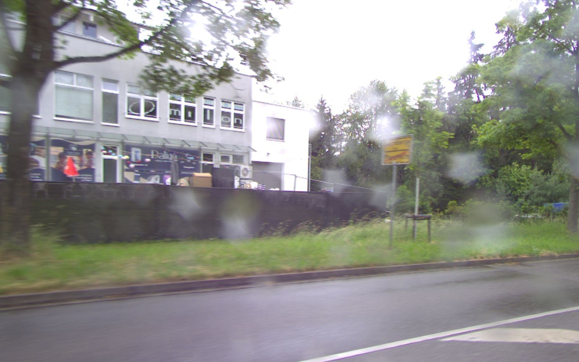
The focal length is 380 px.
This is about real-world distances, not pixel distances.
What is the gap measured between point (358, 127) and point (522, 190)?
25607 mm

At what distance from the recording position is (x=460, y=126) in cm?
5659

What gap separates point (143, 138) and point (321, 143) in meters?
48.8

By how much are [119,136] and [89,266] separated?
1741 centimetres

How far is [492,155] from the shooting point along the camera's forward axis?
55.7 meters

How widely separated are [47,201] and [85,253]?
16.3 feet

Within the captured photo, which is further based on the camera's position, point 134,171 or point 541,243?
point 134,171

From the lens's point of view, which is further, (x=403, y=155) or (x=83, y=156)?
(x=83, y=156)

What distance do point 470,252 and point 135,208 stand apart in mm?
9942

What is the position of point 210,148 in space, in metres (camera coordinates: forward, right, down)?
(25.45, -5.30, -2.08)

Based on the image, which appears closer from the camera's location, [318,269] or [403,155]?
[318,269]

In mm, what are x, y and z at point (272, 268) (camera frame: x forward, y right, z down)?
(7163, -328, 1605)

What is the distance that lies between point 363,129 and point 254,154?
128 feet

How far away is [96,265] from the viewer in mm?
6236

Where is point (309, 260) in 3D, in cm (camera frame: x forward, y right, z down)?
(759, 39, 154)

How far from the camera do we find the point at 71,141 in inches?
797

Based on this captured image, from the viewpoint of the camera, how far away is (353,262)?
811 cm

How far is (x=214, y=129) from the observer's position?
2559cm

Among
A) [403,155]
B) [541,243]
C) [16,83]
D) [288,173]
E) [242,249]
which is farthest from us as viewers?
[288,173]

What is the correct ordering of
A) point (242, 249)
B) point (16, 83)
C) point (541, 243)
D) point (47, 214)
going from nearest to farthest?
point (16, 83) → point (242, 249) → point (47, 214) → point (541, 243)

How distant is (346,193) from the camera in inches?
655

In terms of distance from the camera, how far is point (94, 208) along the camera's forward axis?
1133cm

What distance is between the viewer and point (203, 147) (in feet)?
82.4
